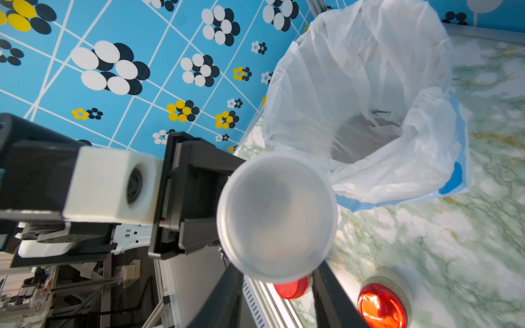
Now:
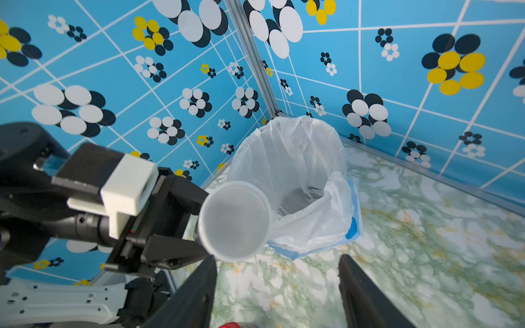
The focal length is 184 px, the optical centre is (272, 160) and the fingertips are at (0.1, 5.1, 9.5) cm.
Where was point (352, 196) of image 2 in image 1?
[456, 127]
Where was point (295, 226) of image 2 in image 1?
[356, 177]
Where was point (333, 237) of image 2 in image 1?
[414, 186]
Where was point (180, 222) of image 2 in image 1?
[217, 187]
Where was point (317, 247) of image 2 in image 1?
[388, 198]
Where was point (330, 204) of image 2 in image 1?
[413, 144]
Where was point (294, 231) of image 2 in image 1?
[354, 179]
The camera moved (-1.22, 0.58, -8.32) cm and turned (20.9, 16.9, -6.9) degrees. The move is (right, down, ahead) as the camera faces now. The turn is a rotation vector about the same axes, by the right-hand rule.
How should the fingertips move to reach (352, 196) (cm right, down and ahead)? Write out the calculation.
Same point in image 1: (456, 127)
Lens distortion: small
Corrected for the turn = (456, 127) rotated by (-20.9, -16.9, 6.9) degrees = (371, 211)
Disparity in x = 371 - 352 = 19 px
Pixels from centre = 371 - 272 = 99 px
Depth = (focal length · move right - pixels from centre · move ahead) / disparity = (184 · (-1.22) - 99 · (-8.32)) / 19 = (-224.48 - (-823.68)) / 19 = 599.2 / 19 = 31.5 cm
Right of the camera ≈ 13.6 cm
Down from the camera ≈ 5.8 cm
From the fingertips = (right, down, depth) - fingertips = (13.6, 5.8, 31.5) - (0.1, 5.1, 9.5) = (13.5, 0.7, 22.0) cm
Between the fingers? no
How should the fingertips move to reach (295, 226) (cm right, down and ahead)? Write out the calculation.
Same point in image 1: (356, 177)
Lens distortion: small, but non-square pixels can throw off triangulation
Estimated depth ≈ 29.4 cm
Right of the camera ≈ 3.8 cm
Down from the camera ≈ 9.9 cm
From the fingertips = (right, down, depth) - fingertips = (3.8, 9.9, 29.4) - (0.1, 5.1, 9.5) = (3.7, 4.8, 19.9) cm
Between the fingers? no
